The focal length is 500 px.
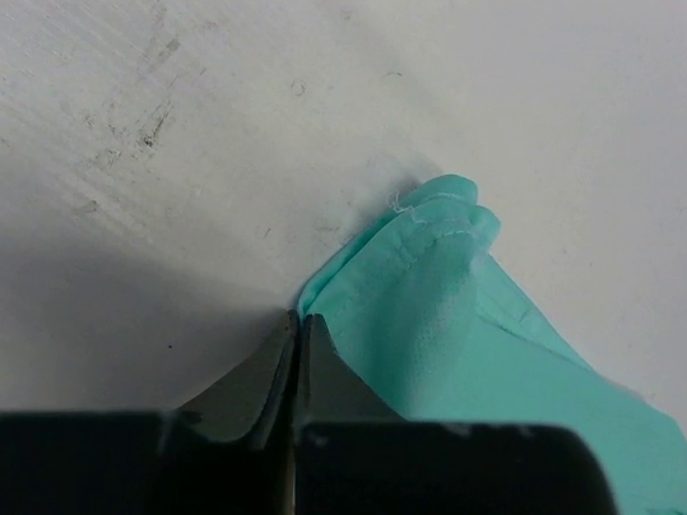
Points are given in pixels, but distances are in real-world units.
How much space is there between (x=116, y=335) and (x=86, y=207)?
3.2 centimetres

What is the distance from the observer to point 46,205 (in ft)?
0.36

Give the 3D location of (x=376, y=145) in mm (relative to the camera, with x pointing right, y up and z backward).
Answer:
(11, 37, -166)

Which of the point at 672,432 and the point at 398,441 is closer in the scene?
the point at 398,441

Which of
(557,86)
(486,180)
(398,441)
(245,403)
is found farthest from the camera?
(557,86)

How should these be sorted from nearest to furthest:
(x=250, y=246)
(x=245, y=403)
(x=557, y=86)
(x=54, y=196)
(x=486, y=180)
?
(x=245, y=403) < (x=54, y=196) < (x=250, y=246) < (x=486, y=180) < (x=557, y=86)

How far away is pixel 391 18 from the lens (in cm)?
16.5

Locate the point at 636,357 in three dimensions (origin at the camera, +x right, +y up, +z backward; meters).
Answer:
(0.171, -0.059, -0.297)

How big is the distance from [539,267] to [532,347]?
3.6 cm

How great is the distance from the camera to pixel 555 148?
0.23 metres

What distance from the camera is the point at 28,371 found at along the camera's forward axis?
0.11 metres

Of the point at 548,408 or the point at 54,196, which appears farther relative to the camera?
the point at 548,408

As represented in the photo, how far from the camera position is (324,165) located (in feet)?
0.51

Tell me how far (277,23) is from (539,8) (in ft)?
0.42

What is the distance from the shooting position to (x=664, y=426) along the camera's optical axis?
285 mm

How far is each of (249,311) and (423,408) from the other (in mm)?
70

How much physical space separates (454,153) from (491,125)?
0.02 meters

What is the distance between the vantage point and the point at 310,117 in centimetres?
15.0

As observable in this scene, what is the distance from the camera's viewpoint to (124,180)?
0.12 meters

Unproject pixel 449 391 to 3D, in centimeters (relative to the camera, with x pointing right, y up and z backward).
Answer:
(4.0, -5.1, -19.0)

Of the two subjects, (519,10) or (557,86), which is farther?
(557,86)

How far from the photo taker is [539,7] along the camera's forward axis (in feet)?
0.69

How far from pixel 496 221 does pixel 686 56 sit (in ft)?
0.65
